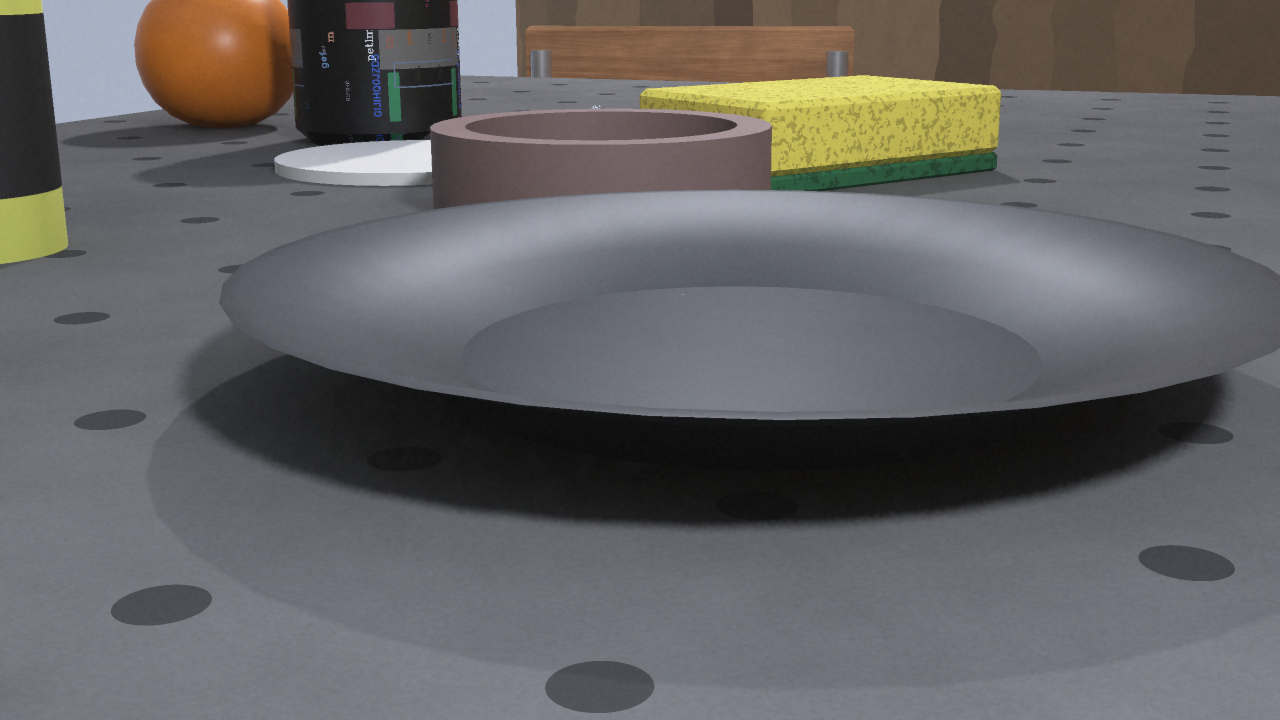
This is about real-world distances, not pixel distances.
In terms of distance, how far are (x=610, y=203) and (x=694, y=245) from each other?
0.078ft

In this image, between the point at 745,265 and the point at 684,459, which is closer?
the point at 684,459

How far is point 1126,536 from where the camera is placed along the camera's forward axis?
0.573 feet

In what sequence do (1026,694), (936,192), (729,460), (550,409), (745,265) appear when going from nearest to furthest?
(1026,694)
(550,409)
(729,460)
(745,265)
(936,192)

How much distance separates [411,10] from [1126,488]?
408mm

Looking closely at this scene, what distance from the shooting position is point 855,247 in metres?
0.30

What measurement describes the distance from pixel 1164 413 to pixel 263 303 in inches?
5.49

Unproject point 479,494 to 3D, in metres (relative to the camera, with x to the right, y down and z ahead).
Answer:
(-0.021, 0.018, 0.189)

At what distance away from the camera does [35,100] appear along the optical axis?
1.118ft

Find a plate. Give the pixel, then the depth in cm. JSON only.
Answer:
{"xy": [759, 319], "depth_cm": 26.6}

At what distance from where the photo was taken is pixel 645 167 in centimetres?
36.2

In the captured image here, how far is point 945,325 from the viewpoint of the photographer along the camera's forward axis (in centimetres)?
26.1

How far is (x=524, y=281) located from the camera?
0.28 meters

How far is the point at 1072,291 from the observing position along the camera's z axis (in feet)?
0.85

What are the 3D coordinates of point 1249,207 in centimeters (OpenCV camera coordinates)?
(17.3, -4.3, 41.1)

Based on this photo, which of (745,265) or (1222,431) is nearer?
(1222,431)

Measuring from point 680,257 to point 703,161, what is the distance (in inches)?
2.93

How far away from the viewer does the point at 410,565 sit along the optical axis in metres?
0.17
